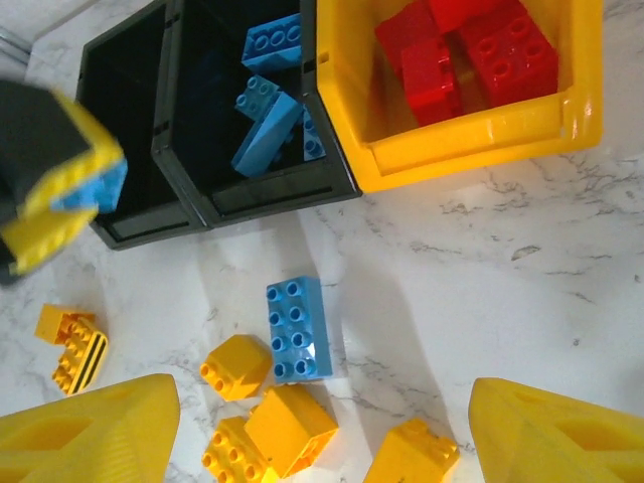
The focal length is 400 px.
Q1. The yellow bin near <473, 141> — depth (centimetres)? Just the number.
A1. 19.4

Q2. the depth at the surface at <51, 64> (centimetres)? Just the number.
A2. 57.7

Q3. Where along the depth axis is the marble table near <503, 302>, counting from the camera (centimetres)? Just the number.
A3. 21.0

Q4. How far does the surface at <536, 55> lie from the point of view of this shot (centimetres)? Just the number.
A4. 18.2

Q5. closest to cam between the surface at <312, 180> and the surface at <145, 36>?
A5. surface at <312, 180>

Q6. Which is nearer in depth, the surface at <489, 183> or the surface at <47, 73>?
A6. surface at <489, 183>

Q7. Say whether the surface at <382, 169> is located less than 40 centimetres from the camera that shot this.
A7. Yes

